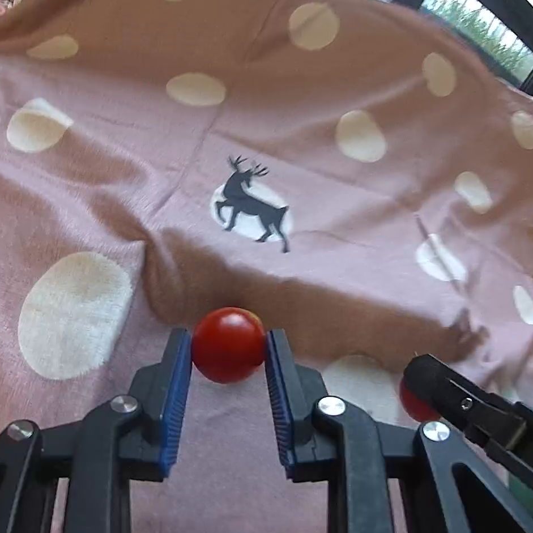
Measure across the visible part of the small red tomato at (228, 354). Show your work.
Actual size ≈ 2.8 cm
Endpoints: (228, 307), (228, 382)
Size in pixels = 382 - 307 = 75 px
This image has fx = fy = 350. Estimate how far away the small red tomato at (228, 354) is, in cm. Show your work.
Distance = focal length × actual size / size in pixels = 350 × 2.8 / 75 = 13.1 cm
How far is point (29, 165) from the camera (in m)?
0.223
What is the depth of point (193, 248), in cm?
19.3
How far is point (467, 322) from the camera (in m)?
0.223
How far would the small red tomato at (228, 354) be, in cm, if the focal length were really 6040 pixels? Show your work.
Distance = focal length × actual size / size in pixels = 6040 × 2.8 / 75 = 225.5 cm
